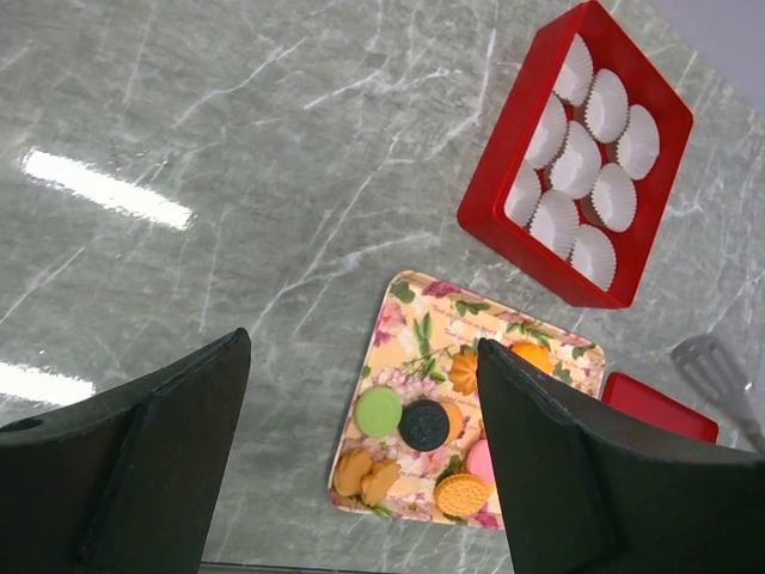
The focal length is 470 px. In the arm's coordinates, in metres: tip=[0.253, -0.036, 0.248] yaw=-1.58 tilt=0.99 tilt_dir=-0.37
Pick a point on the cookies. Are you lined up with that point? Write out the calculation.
Cookies: pixel (421, 423)
Going straight down, the gripper lands at: (227, 316)
Gap right in the image ≈ 0.163 m
Gap up in the image ≈ -0.096 m
Image right, in the arm's axes = (cos(yaw), sin(yaw)) = (cos(-1.58), sin(-1.58)) = (-0.009, -1.000)
Image up, in the arm's axes = (-sin(yaw), cos(yaw)) = (1.000, -0.009)
Move = gap right * image right + gap up * image up = 0.163 * (-0.009, -1.000) + (-0.096) * (1.000, -0.009) = (-0.097, -0.162) m
Goal = tip + move = (0.253, -0.036) + (-0.097, -0.162) = (0.156, -0.198) m
Distance to move = sqrt((-0.097)^2 + (-0.162)^2) = 0.189 m
Lined up (within 0.02 m)? 0.189 >= 0.02, so no
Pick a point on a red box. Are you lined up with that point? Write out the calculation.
Red box: pixel (502, 229)
Going straight down, the gripper lands at: (227, 316)
Gap right in the image ≈ 0.223 m
Gap up in the image ≈ 0.078 m
Image right, in the arm's axes = (cos(yaw), sin(yaw)) = (cos(-1.58), sin(-1.58)) = (-0.009, -1.000)
Image up, in the arm's axes = (-sin(yaw), cos(yaw)) = (1.000, -0.009)
Move = gap right * image right + gap up * image up = 0.223 * (-0.009, -1.000) + 0.078 * (1.000, -0.009) = (0.076, -0.224) m
Goal = tip + move = (0.253, -0.036) + (0.076, -0.224) = (0.329, -0.260) m
Distance to move = sqrt(0.076^2 + (-0.224)^2) = 0.237 m
Lined up (within 0.02 m)? 0.237 >= 0.02, so no
